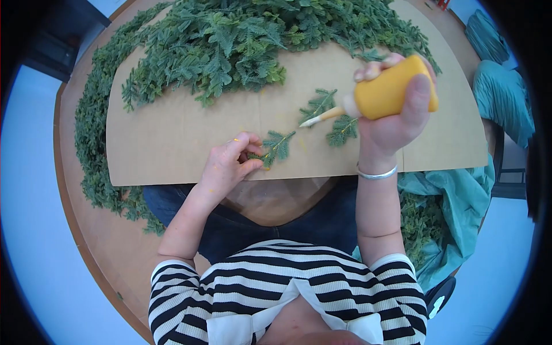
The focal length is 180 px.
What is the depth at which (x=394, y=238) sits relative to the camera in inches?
8.96

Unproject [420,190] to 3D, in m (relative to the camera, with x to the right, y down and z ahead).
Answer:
(0.534, 0.050, 0.454)

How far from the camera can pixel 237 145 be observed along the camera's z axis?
0.237 metres

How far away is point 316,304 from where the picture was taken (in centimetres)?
16.9

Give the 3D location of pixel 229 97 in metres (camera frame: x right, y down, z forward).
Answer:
(-0.073, -0.147, 0.299)

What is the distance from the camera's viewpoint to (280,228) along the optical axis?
45.1 centimetres

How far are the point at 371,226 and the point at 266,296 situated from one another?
0.196 meters

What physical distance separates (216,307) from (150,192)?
1.146 feet

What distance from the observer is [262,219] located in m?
0.553

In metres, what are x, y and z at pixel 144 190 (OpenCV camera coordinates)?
(-0.345, 0.038, 0.401)

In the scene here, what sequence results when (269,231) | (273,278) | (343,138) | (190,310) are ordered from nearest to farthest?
(190,310) < (273,278) < (343,138) < (269,231)

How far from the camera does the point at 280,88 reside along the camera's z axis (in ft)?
0.932

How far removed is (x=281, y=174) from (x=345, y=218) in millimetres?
241

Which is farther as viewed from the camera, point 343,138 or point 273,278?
point 343,138

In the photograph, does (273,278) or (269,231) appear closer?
(273,278)

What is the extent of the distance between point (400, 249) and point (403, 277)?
0.062m

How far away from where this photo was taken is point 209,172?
0.244 m

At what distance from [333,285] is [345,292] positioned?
0.022 m

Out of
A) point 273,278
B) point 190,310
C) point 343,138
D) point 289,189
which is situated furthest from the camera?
point 289,189

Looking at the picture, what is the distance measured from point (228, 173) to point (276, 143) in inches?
3.77

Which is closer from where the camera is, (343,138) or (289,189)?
(343,138)

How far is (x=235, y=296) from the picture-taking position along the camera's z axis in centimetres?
18.9

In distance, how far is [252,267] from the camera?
24.0 cm
